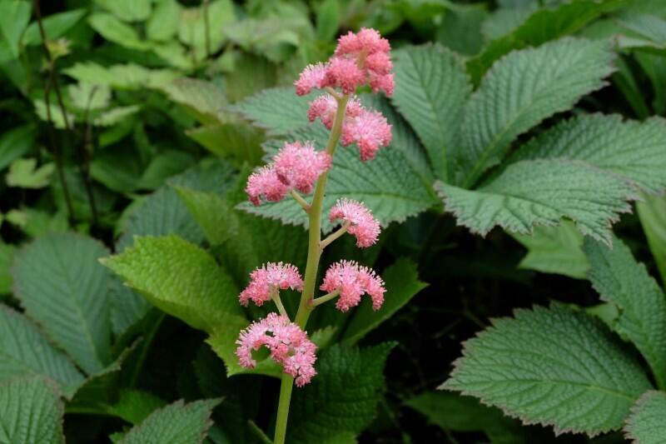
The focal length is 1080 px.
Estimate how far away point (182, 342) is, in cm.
107.1
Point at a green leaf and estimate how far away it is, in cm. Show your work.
Position in the image: (552, 371)
Opposite edges: (459, 358), (648, 388)
Apparent size = sqrt((648 - 459)**2 + (388 - 358)**2) = 191 px
Real size ~ 16.7 cm
Distance from the camera = focal length * real size / apparent size = 1080 * 16.7 / 191 = 94.4 cm
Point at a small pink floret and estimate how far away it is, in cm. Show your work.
Position in the image: (279, 346)
Opposite edges: (242, 330), (314, 362)
Apparent size = sqrt((314 - 242)**2 + (362 - 330)**2) = 79 px
Real size ~ 5.3 cm
Distance from the camera = focal length * real size / apparent size = 1080 * 5.3 / 79 = 72.5 cm
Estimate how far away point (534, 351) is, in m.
0.94
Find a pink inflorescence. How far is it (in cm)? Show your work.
Position in the image: (352, 66)
Opposite edges: (294, 84), (389, 54)
Apparent size = sqrt((389 - 294)**2 + (84 - 54)**2) = 100 px
Real size ~ 6.6 cm
Distance from the camera = focal length * real size / apparent size = 1080 * 6.6 / 100 = 71.3 cm
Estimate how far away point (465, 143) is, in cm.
112.0
